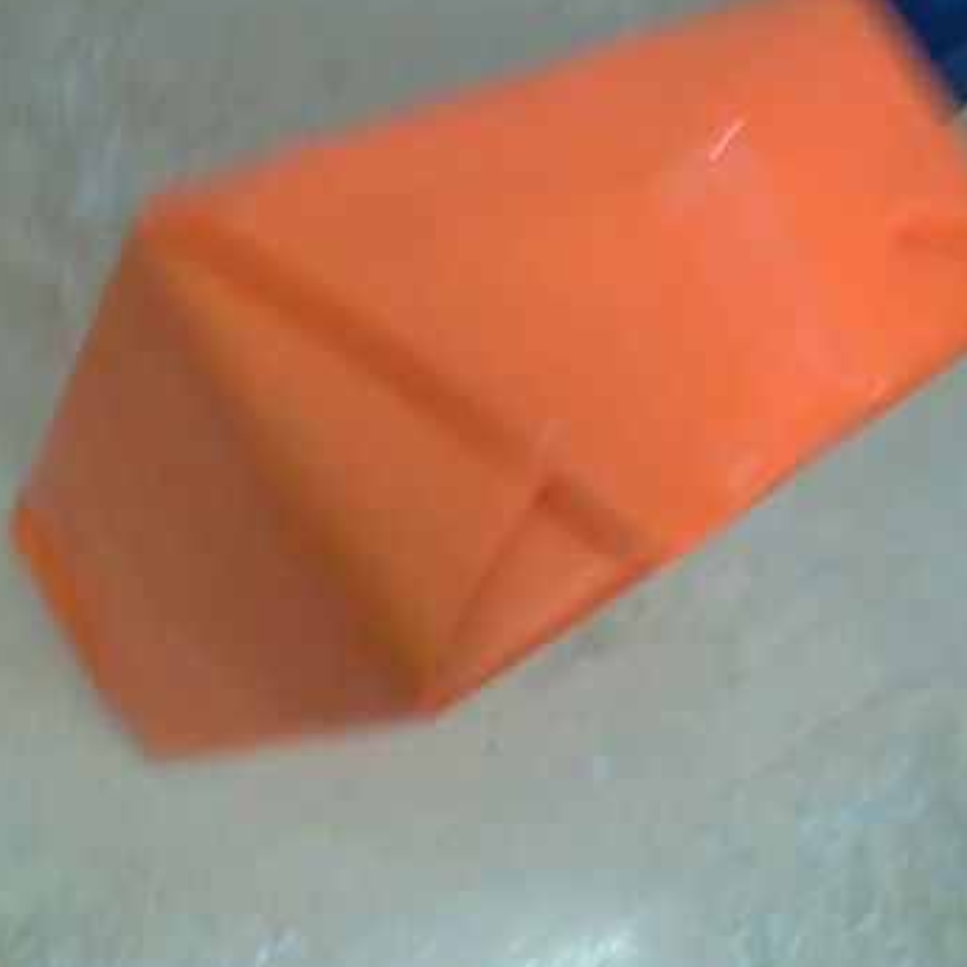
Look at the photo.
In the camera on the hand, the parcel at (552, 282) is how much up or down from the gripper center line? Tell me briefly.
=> A correction of 3.0 centimetres up.
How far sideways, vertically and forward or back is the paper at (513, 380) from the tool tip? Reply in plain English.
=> 0.4 centimetres right, 2.1 centimetres up and 5.7 centimetres forward to reach the paper at (513, 380).
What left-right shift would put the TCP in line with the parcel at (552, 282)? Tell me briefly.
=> Roughly 0.9 centimetres right.
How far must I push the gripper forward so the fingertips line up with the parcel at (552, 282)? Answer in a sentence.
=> The parcel at (552, 282) is 6.9 centimetres ahead.
